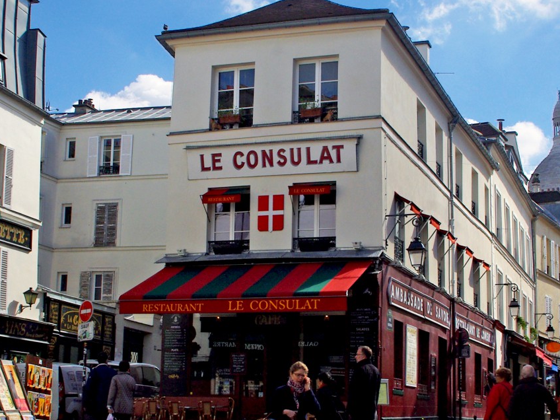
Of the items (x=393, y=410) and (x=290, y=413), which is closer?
(x=290, y=413)

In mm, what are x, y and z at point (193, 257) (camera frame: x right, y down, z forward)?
(-2094, 1141, 24131)

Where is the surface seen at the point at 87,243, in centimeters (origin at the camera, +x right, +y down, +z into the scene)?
(-696, 121, 3620)

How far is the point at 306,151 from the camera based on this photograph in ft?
79.3

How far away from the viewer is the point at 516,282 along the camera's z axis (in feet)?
132

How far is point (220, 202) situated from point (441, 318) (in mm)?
8146

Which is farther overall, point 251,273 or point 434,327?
point 434,327

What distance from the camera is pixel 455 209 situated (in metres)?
30.9

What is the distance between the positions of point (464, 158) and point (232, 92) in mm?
10595

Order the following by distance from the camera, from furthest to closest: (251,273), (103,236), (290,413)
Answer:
1. (103,236)
2. (251,273)
3. (290,413)

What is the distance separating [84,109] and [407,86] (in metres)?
18.6

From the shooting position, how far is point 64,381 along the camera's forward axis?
21.5 meters

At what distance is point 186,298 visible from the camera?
21.6 meters

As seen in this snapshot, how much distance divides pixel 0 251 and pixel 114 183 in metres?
10.2

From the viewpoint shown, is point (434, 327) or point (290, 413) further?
point (434, 327)

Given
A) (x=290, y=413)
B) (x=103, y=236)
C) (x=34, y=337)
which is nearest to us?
(x=290, y=413)

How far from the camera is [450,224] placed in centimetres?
3014

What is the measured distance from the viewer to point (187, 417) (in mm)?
20363

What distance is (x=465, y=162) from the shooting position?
33086 millimetres

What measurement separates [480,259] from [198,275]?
45.1 ft

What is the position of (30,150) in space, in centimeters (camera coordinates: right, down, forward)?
(-724, -172, 2905)

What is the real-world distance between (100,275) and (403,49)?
15.3 m

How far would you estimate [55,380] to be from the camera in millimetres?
20907
